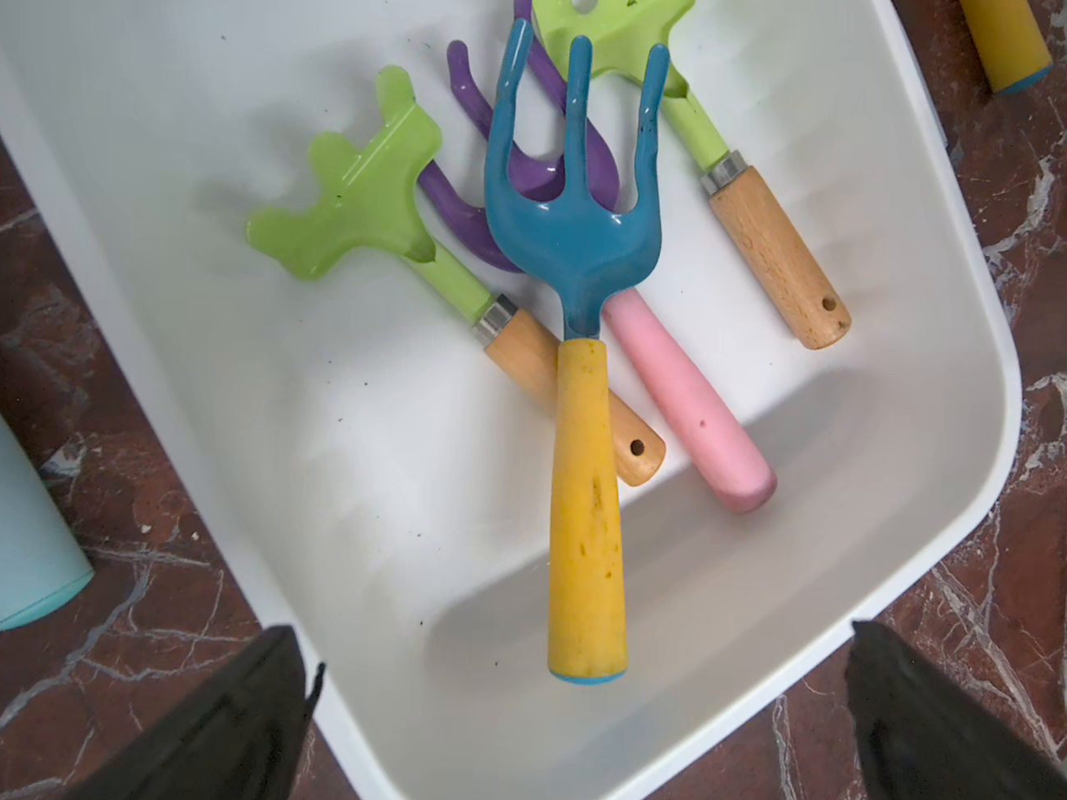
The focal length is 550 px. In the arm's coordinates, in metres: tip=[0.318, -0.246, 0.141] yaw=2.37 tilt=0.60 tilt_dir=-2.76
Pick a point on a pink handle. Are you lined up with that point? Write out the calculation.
Pink handle: at (682, 406)
Where the gripper would land if lowered straight down: (489, 502)
Gap right in the image ≈ 0.073 m
Gap up in the image ≈ 0.035 m
Image right, in the arm's axes = (cos(yaw), sin(yaw)) = (cos(2.37), sin(2.37)) = (-0.717, 0.697)
Image up, in the arm's axes = (-sin(yaw), cos(yaw)) = (-0.697, -0.717)
Move = gap right · image right + gap up · image up = 0.073 · (-0.717, 0.697) + 0.035 · (-0.697, -0.717) = (-0.077, 0.026) m
Target = tip + move = (0.318, -0.246) + (-0.077, 0.026) = (0.241, -0.220) m
Distance to move = √((-0.077)² + 0.026²) = 0.081 m
Lined up (within 0.02 m)? 0.081 ≥ 0.02, so no
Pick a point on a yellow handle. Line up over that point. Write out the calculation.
Yellow handle: at (581, 449)
Where the gripper would land if lowered straight down: (489, 502)
Gap right in the image ≈ 0.025 m
Gap up in the image ≈ 0.023 m
Image right, in the arm's axes = (cos(yaw), sin(yaw)) = (cos(2.37), sin(2.37)) = (-0.717, 0.697)
Image up, in the arm's axes = (-sin(yaw), cos(yaw)) = (-0.697, -0.717)
Move = gap right · image right + gap up · image up = 0.025 · (-0.717, 0.697) + 0.023 · (-0.697, -0.717) = (-0.034, 0.001) m
Target = tip + move = (0.318, -0.246) + (-0.034, 0.001) = (0.284, -0.245) m
Distance to move = √((-0.034)² + 0.001²) = 0.034 m
Lined up already (within 0.02 m)? 0.034 ≥ 0.02, so no
